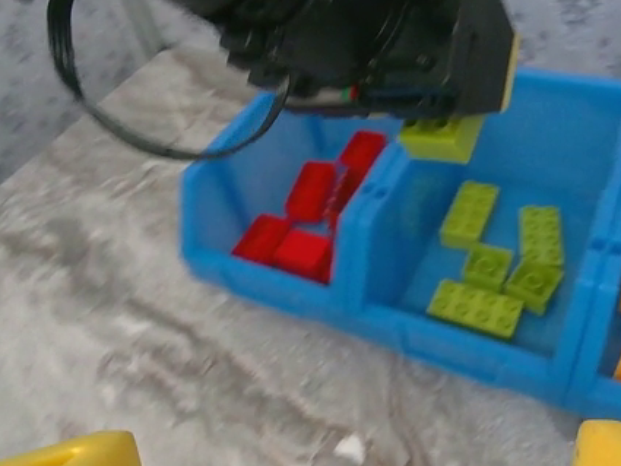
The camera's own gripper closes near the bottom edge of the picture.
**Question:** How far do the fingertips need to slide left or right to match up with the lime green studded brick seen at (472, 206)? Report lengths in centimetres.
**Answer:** Estimate: 10.6 cm right.

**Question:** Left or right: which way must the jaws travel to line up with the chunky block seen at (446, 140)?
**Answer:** Right, judging by the image.

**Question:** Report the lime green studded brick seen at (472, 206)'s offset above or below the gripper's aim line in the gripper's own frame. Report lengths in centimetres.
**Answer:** You'd move 11.4 cm down.

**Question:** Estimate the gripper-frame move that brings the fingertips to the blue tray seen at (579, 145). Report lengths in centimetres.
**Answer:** You'd move 19.1 cm right, 6.0 cm down and 38.9 cm forward.

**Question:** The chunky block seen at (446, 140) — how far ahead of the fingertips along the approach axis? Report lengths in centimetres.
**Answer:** Around 18.3 cm forward.

